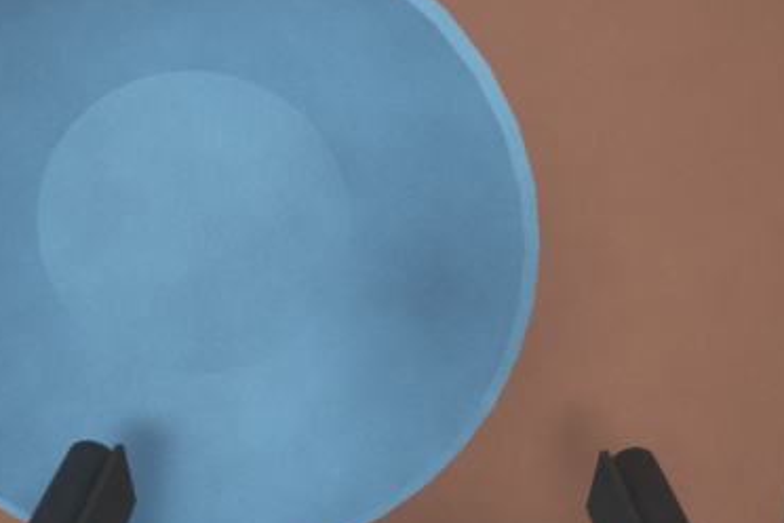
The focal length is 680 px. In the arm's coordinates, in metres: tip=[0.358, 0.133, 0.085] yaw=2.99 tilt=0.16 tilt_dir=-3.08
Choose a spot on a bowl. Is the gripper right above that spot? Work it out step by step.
Bowl: pixel (192, 226)
Spot straight below the gripper: (341, 397)
Error right in the image: about -0.032 m
Error up in the image: about 0.040 m
Image right, in the arm's axes = (cos(yaw), sin(yaw)) = (cos(2.99), sin(2.99)) = (-0.989, 0.151)
Image up, in the arm's axes = (-sin(yaw), cos(yaw)) = (-0.151, -0.989)
Move = error right * image right + error up * image up = -0.032 * (-0.989, 0.151) + 0.040 * (-0.151, -0.989) = (0.026, -0.044) m
Goal = tip + move = (0.358, 0.133) + (0.026, -0.044) = (0.384, 0.089) m
Length of the move = sqrt(0.026^2 + (-0.044)^2) = 0.051 m
Lined up (within 0.02 m)? 0.051 >= 0.02, so no
